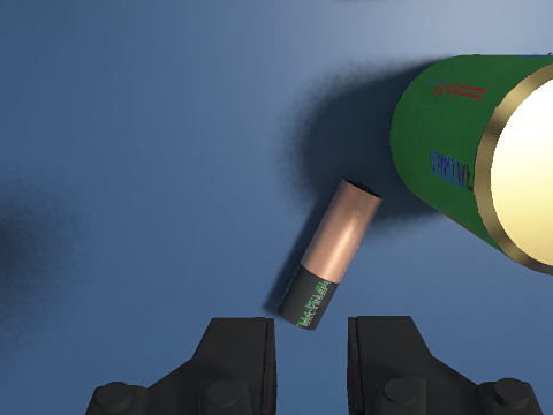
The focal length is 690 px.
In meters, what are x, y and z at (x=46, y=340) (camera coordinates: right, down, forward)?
(-0.108, 0.062, 0.327)

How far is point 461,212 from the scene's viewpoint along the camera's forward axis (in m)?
0.246

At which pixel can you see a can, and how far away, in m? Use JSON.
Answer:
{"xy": [539, 155], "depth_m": 0.217}

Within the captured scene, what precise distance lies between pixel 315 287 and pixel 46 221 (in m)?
0.125

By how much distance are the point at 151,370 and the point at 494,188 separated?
195 mm

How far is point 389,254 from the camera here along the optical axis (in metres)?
0.336

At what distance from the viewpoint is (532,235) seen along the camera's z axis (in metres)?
0.223

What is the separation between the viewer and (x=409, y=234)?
33.5 cm

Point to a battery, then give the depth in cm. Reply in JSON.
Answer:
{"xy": [328, 254], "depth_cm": 31.1}

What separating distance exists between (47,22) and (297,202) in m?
0.135

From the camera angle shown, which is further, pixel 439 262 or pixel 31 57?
pixel 439 262

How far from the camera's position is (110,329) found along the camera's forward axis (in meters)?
0.329

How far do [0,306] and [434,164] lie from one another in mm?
206

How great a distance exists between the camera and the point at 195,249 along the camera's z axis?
1.067ft

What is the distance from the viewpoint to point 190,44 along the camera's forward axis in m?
0.305

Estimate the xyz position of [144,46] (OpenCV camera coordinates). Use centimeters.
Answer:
(-5.8, -7.0, 30.3)

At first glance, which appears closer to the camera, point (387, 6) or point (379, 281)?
point (387, 6)

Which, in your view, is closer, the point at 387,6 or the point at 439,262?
the point at 387,6

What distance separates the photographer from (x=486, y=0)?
1.032 ft
